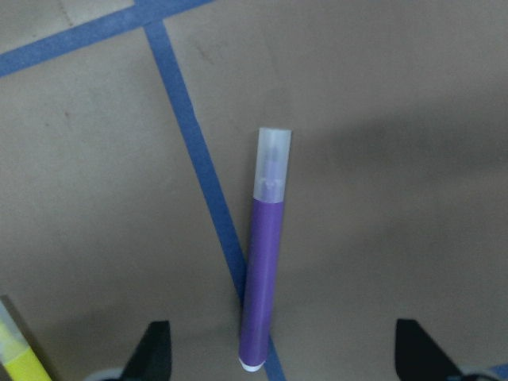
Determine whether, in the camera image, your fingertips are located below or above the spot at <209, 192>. Below
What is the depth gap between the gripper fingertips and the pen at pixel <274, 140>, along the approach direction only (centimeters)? About 2.6 cm
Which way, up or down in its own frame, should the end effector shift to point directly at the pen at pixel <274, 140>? Up
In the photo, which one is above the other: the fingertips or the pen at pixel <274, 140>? The pen at pixel <274, 140>
